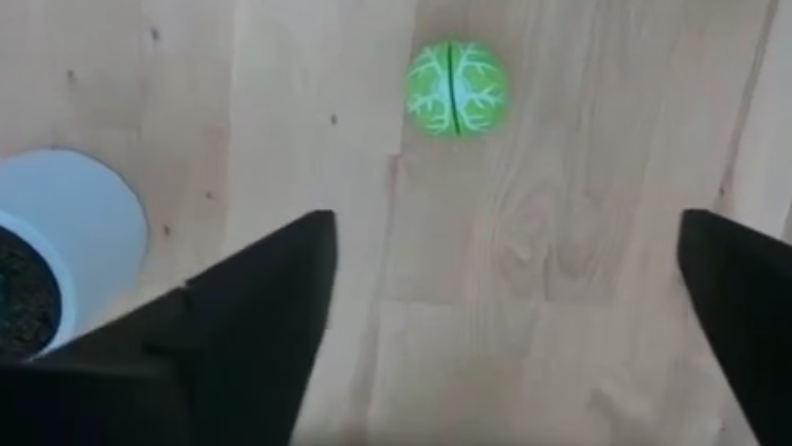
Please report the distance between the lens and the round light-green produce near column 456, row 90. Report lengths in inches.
Approximately 11.0 inches.
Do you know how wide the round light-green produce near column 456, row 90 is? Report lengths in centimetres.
Close to 4.7 centimetres.
